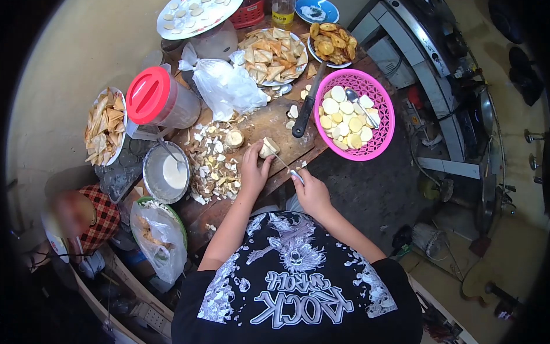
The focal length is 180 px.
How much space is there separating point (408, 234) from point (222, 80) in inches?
83.51

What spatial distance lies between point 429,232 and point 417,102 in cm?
131.2

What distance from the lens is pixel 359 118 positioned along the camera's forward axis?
0.499 metres

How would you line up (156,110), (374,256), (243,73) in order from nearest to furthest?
(156,110), (374,256), (243,73)

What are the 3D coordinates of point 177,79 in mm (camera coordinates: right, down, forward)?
(-334, -315, 487)

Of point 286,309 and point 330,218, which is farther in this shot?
point 330,218

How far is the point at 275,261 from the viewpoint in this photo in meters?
0.256

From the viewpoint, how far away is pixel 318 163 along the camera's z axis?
4.297 ft

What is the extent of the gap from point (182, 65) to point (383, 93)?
0.556 meters

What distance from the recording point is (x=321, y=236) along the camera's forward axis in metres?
0.319

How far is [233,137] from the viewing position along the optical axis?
1.511ft

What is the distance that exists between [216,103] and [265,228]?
0.343 metres

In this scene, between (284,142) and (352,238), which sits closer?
(352,238)

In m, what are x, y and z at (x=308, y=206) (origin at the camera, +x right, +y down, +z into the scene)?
(0.076, 0.078, 0.400)

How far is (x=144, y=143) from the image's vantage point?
453 mm

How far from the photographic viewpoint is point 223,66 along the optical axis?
1.370ft

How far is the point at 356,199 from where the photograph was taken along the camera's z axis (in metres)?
1.364

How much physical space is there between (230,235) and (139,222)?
11.84 inches

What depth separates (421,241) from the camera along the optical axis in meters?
1.306

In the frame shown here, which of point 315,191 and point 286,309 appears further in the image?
point 315,191

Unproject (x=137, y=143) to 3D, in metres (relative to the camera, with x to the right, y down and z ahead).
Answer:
(-0.413, -0.086, 0.418)

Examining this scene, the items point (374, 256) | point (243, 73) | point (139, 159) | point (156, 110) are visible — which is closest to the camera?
point (156, 110)

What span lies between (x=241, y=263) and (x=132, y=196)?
573 mm
